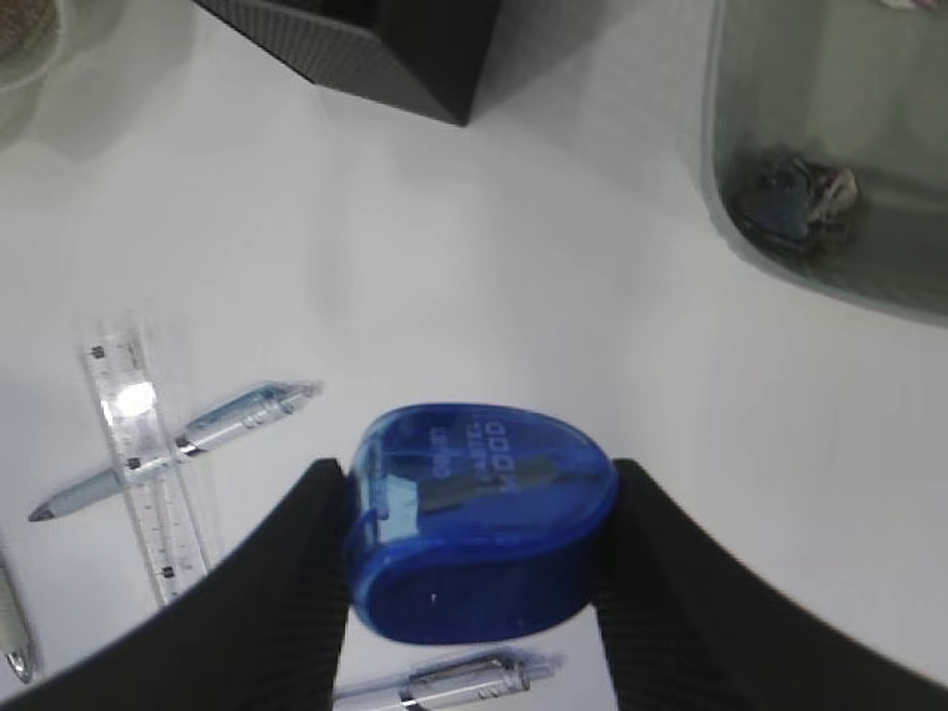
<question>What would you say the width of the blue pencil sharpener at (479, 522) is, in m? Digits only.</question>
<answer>0.033</answer>
